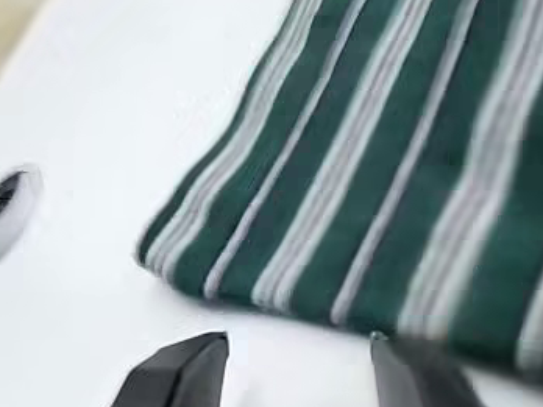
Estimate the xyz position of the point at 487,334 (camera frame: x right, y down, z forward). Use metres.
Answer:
(0.041, 0.025, 0.086)

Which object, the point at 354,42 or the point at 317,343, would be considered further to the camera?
the point at 354,42

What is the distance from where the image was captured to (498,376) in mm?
84

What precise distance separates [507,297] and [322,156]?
0.065m

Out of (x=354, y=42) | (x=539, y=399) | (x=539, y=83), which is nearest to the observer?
(x=539, y=399)

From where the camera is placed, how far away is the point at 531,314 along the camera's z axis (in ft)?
0.277

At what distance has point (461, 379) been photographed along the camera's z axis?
76mm

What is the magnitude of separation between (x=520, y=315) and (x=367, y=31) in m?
0.101

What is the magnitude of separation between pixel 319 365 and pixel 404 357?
0.024 metres

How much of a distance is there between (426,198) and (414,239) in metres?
0.011

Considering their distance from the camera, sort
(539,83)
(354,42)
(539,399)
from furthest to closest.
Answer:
(354,42) > (539,83) > (539,399)

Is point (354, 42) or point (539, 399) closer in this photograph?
point (539, 399)

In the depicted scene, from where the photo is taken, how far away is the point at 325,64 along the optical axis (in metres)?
0.157

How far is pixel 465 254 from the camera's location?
98mm

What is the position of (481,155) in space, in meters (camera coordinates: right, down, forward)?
(0.047, -0.010, 0.110)

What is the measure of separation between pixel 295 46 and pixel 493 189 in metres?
0.090

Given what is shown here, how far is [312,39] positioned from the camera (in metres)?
0.166

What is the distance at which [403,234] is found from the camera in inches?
4.31

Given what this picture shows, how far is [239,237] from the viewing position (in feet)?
0.443

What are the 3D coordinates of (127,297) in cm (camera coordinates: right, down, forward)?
(-4.5, 2.9, 14.5)

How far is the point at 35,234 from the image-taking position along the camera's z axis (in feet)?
0.639

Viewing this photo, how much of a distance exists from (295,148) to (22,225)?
12.8 centimetres

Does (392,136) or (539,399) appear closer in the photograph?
(539,399)
